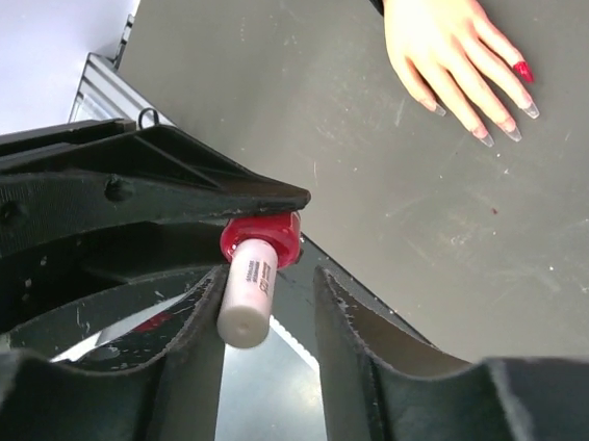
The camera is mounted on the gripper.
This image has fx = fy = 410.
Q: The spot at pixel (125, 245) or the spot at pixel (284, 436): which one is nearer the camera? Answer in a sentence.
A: The spot at pixel (125, 245) is closest.
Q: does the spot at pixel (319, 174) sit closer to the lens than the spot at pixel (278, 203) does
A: No.
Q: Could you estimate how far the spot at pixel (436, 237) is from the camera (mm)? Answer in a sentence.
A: It's 419 mm away.
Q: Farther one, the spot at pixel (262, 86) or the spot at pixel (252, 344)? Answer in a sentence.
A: The spot at pixel (262, 86) is farther.
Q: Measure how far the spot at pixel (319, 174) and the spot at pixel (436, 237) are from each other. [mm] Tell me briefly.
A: roughly 148 mm
